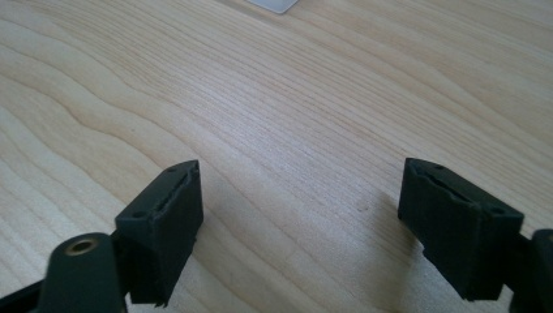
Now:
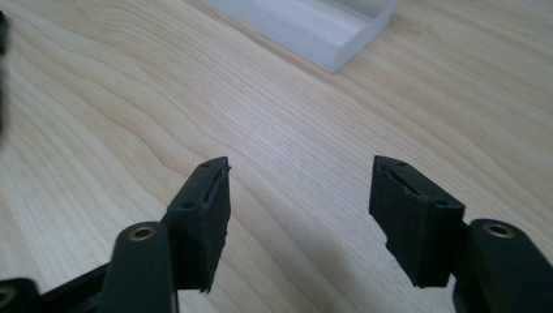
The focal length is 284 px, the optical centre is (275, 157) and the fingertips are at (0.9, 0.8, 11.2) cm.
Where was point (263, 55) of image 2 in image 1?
[201, 2]
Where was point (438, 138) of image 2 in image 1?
[402, 71]
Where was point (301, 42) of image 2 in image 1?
out of view
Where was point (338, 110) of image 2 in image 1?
[288, 50]
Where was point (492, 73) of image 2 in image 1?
[453, 3]
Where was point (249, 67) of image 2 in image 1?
[186, 15]
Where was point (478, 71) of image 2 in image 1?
[437, 2]
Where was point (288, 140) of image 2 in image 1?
[238, 88]
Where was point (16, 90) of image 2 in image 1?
out of view
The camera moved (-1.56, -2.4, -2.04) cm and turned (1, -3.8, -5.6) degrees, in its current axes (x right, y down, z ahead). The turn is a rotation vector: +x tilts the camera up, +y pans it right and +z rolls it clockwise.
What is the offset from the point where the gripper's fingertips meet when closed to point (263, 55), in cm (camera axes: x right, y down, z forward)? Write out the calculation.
Same point in image 1: (201, 2)
Lens distortion: small
With the camera's turn undone = (201, 2) rotated by (-1, 3.8, 5.6) degrees = (236, 5)
Shift in y = 5 - 55 = -50 px
Pixels from centre = 5 - 157 = -152 px
Depth = (focal length × move down - pixels from centre × move ahead) / shift = (284 × (-2.4) - (-152) × (-2.04)) / (-50) = (-681.6 - 310.08) / (-50) = -991.68 / (-50) = 19.8 cm
Right of the camera = (x - centre x) × depth / focal length = (263 - 275) × 19.8 / 284 = -0.8 cm
Down from the camera = (y - centre y) × depth / focal length = (55 - 157) × 19.8 / 284 = -7.1 cm
From the fingertips = (right, down, depth) - fingertips = (-0.8, -7.1, 19.8) - (0.9, 0.8, 11.2) = (-1.7, -7.9, 8.6) cm
Between the fingers? no
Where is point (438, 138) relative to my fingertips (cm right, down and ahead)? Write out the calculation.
Same point in image 1: (402, 71)
Lens distortion: small
With the camera's turn undone = (402, 71) rotated by (-1, 3.8, 5.6) degrees = (433, 88)
Shift in y = 88 - 138 = -50 px
Pixels from centre = 88 - 157 = -69 px
Depth = (focal length × move down - pixels from centre × move ahead) / shift = (284 × (-2.4) - (-69) × (-2.04)) / (-50) = (-681.6 - 140.76) / (-50) = -822.36 / (-50) = 16.4 cm
Right of the camera = (x - centre x) × depth / focal length = (438 - 275) × 16.4 / 284 = 9.4 cm
Down from the camera = (y - centre y) × depth / focal length = (138 - 157) × 16.4 / 284 = -1.1 cm
From the fingertips = (right, down, depth) - fingertips = (9.4, -1.1, 16.4) - (0.9, 0.8, 11.2) = (8.5, -1.9, 5.2) cm
Between the fingers? no
